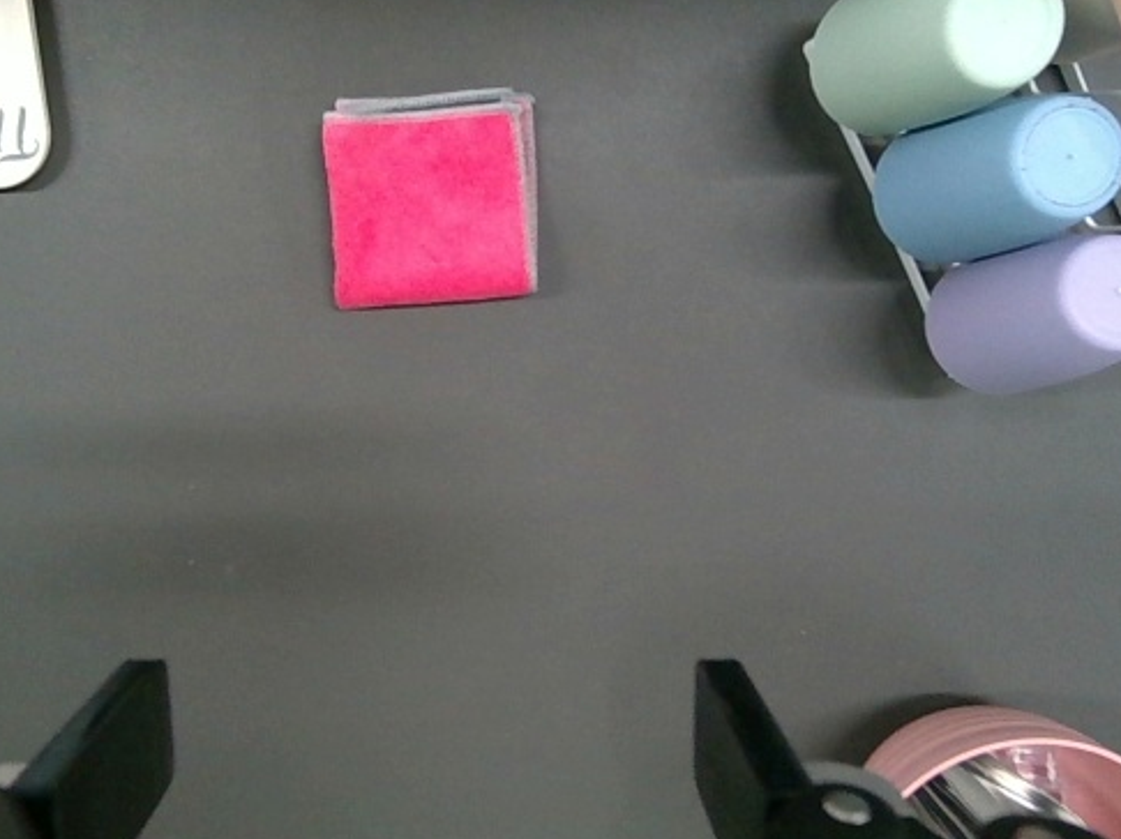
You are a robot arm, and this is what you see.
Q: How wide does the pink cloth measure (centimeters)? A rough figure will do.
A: Maybe 12 cm.
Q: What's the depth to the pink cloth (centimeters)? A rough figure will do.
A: I'd say 51 cm.
